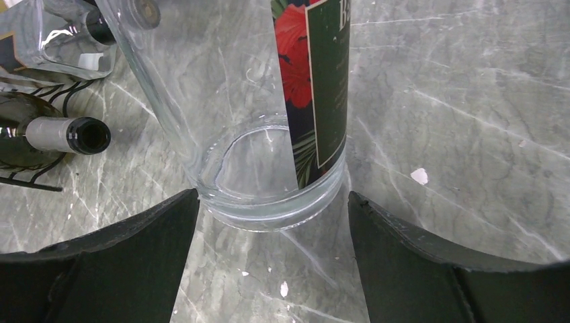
(1) What is the remaining forward travel for the fingers to reach the dark bottle near <40, 134>? Report lengths in inches.
Solution: 3.1
(2) I need to line up with the dark bottle near <40, 134>. How far sideways? Report lengths in inches.
Solution: left by 7.4
